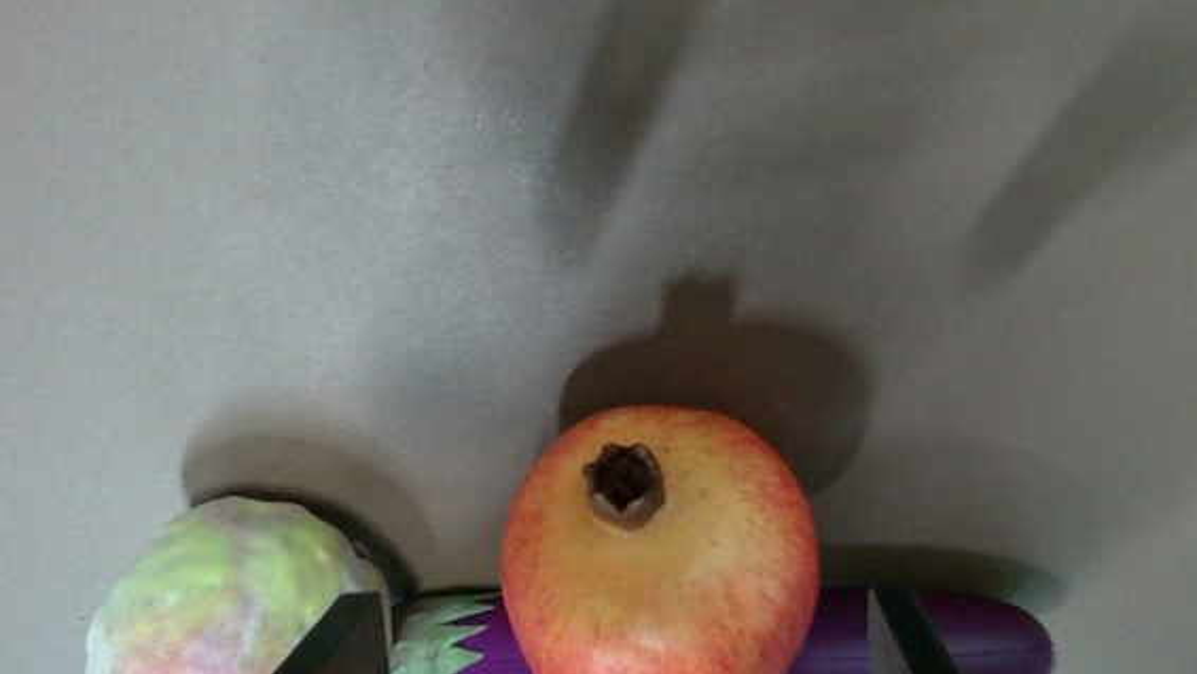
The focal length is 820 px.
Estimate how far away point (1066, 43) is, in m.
0.14
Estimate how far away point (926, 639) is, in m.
0.13
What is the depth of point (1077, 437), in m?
0.21
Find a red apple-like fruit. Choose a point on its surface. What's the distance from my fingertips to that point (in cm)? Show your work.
Where the fingertips would meet: pixel (629, 603), depth ~ 16.4 cm
Red apple-like fruit: pixel (662, 554), depth ~ 16.9 cm
Ahead = object depth - fingertip depth = 16.9 - 16.4 = 0.5 cm
Right of the fingertips ~ 0.6 cm
Down from the fingertips ~ -0.8 cm
Distance = sqrt(ahead**2 + right**2 + down**2) = sqrt(0.5**2 + 0.6**2 + (-0.8)**2) = 1.1 cm
